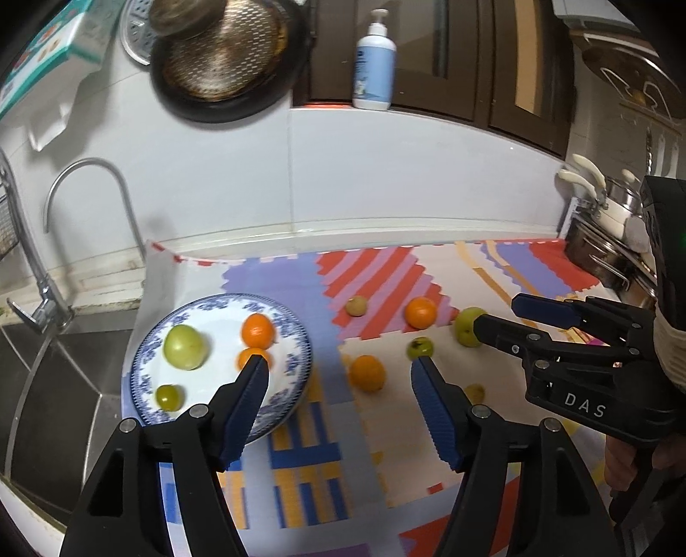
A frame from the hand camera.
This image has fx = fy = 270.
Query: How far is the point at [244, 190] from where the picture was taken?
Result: About 37.5 centimetres from the camera.
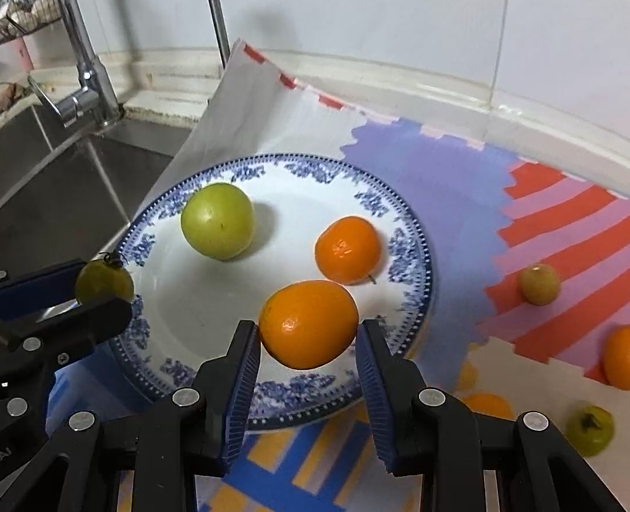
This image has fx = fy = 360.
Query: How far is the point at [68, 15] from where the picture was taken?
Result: About 30.6 centimetres from the camera.
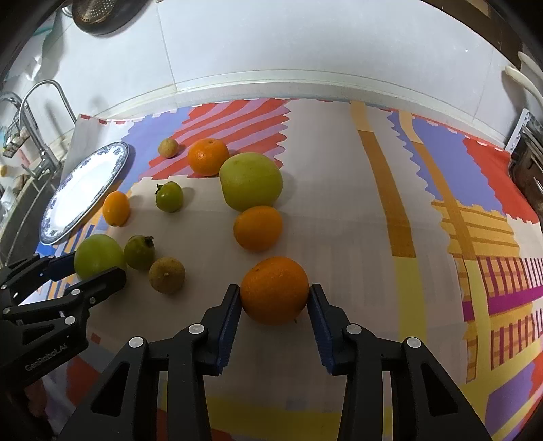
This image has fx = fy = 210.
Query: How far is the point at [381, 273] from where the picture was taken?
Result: About 14.1 centimetres from the camera.
